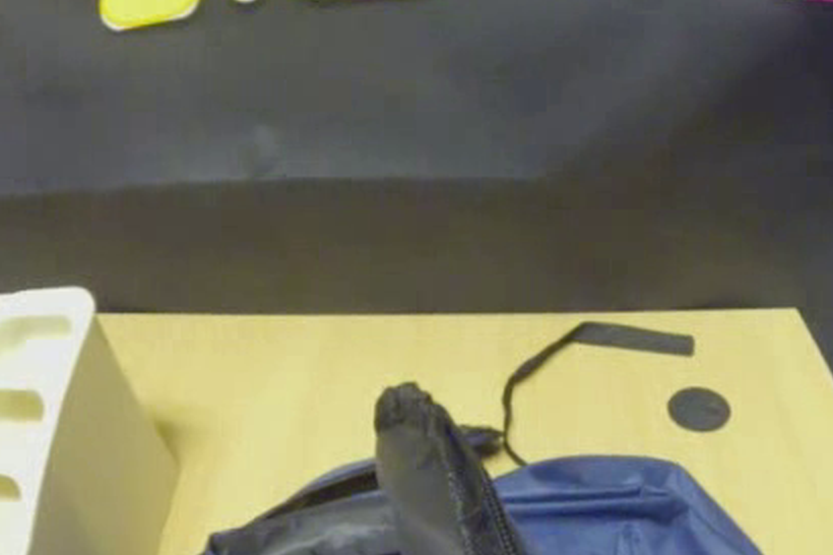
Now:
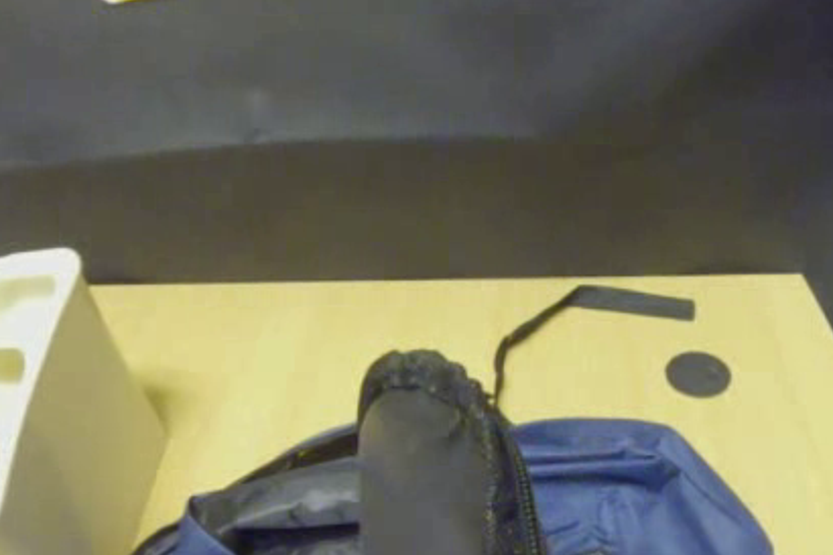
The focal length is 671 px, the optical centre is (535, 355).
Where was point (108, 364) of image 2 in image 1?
[120, 400]
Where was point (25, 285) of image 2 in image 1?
[37, 323]
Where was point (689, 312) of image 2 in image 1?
[689, 347]
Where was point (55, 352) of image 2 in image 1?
[73, 393]
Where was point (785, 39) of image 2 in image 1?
[788, 84]
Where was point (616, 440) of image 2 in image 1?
[627, 477]
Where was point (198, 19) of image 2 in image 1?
[205, 50]
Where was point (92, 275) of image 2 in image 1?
[102, 311]
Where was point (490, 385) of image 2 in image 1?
[499, 421]
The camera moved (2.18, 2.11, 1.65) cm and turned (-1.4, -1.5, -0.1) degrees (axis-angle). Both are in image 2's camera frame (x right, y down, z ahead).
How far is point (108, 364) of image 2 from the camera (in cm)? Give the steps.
In image 1: (120, 400)
Lens distortion: too large to triangulate
Depth ≈ 45.0 cm
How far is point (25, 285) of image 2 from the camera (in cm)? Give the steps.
In image 1: (37, 323)
Lens distortion: too large to triangulate
Depth ≈ 40.6 cm
